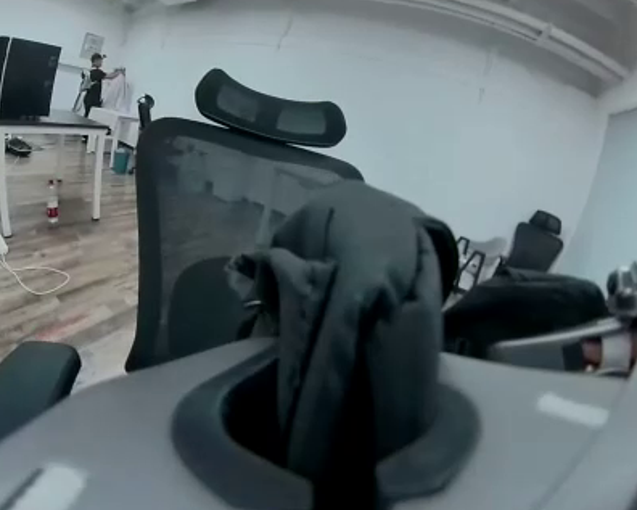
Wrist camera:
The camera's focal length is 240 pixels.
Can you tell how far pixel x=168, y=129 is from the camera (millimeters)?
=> Approx. 394 millimeters.
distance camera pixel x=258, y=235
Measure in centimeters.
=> Approx. 50.4 centimeters.
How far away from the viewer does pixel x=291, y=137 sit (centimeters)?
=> Approx. 52.3 centimeters.
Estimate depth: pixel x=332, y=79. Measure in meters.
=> Approx. 2.333 meters.
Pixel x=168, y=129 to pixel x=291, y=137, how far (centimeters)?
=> Approx. 27.7 centimeters.
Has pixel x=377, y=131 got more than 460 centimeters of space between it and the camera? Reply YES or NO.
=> NO.
